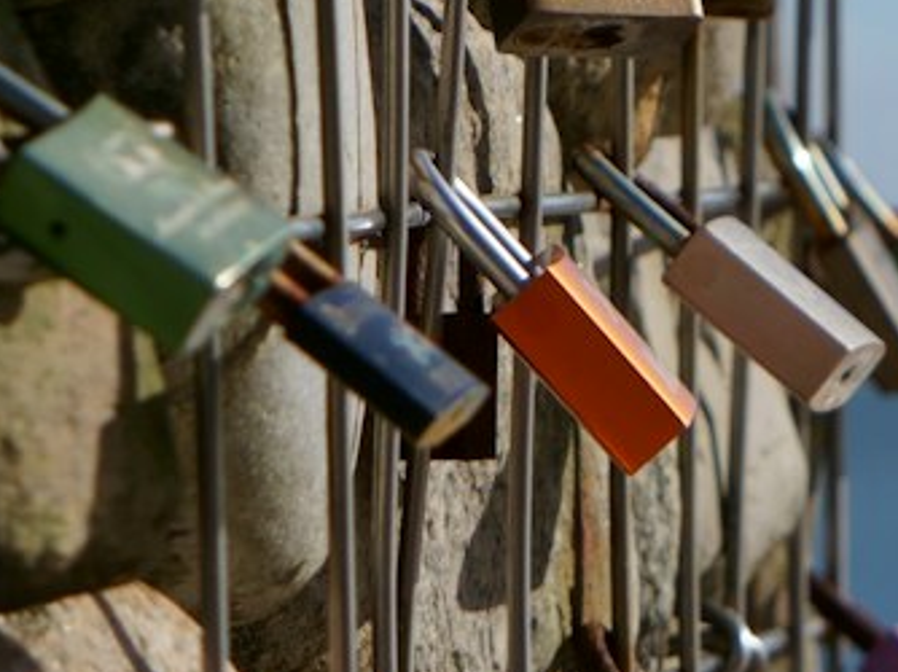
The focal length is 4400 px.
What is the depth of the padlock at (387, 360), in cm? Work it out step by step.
Opposite edges: (275, 271), (464, 427)
Physical size ≈ 10.0 cm
Apparent size = √((464 - 275)² + (427 - 271)²) = 245 px
Depth = focal length · physical size / apparent size = 4400 · 10.0 / 245 = 179.6 cm
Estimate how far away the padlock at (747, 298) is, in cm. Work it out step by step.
Opposite edges: (581, 150), (860, 389)
Physical size ≈ 19.5 cm
Apparent size = √((860 - 581)² + (389 - 150)²) = 367 px
Depth = focal length · physical size / apparent size = 4400 · 19.5 / 367 = 233.8 cm
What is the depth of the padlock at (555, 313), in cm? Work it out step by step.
Opposite edges: (412, 162), (670, 445)
Physical size ≈ 18.4 cm
Apparent size = √((670 - 412)² + (445 - 162)²) = 383 px
Depth = focal length · physical size / apparent size = 4400 · 18.4 / 383 = 211.4 cm
